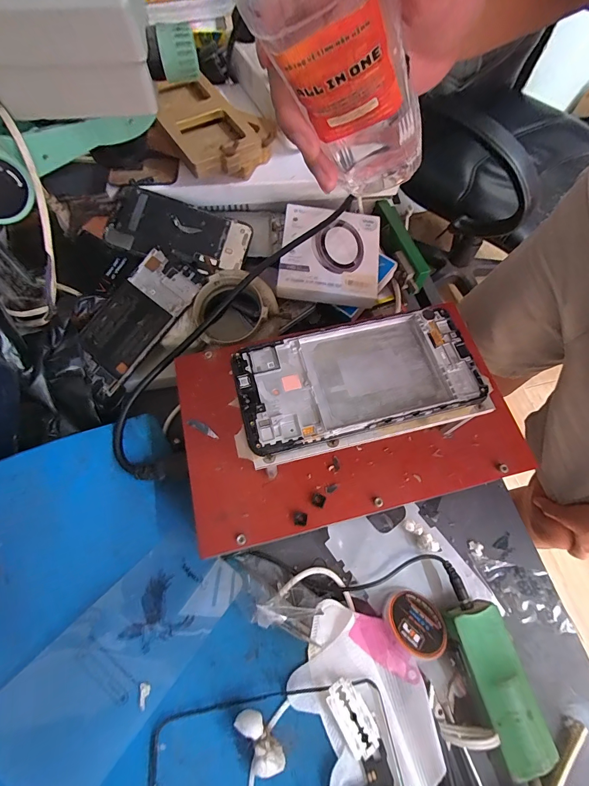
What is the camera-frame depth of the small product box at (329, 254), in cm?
37.7
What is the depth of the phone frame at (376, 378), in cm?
22.9
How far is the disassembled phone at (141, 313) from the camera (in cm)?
34.6
